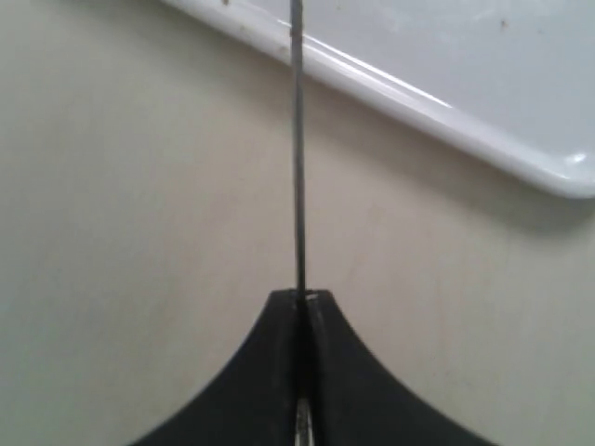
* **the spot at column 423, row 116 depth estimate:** 17.7 centimeters.
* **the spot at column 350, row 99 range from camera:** 17.9 centimeters.
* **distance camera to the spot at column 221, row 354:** 15.7 centimeters.
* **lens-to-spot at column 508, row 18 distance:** 19.3 centimeters.
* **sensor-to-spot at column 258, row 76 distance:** 17.7 centimeters.
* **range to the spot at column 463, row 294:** 17.1 centimeters.
